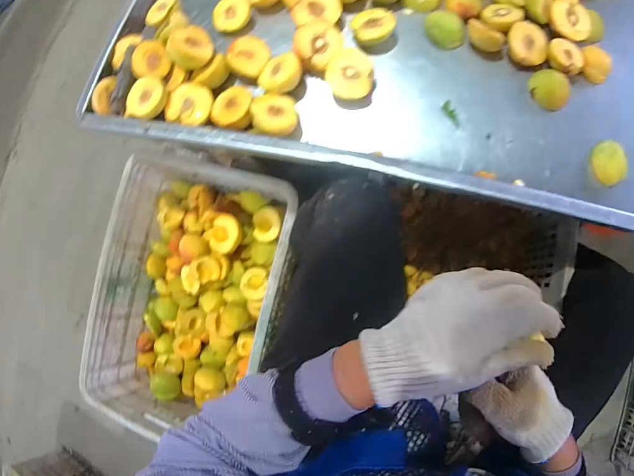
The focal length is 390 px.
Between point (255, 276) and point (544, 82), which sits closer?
point (544, 82)

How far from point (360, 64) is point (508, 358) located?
0.39 metres

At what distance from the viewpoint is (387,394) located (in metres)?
0.25

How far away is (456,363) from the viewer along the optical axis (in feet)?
0.76

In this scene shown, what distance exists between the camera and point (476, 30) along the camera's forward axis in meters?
0.44

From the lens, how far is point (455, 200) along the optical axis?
2.380 feet

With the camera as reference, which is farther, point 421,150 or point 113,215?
point 113,215

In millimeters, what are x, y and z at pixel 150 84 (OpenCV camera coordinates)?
(-230, -201, 459)

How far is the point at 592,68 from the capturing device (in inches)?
16.47

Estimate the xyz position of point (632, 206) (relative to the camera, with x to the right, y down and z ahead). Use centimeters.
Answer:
(44.9, -2.9, 41.5)

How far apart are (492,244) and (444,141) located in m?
0.34

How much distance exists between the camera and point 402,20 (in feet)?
1.61

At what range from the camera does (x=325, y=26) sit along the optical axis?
1.513 ft

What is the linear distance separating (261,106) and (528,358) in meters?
0.41

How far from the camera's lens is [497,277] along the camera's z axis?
0.28 m

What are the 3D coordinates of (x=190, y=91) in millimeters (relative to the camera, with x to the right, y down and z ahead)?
(-176, -196, 482)

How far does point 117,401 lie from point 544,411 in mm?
737

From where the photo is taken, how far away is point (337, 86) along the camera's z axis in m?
0.46

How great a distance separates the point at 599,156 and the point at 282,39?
487 mm

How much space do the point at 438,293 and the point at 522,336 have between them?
0.223 ft
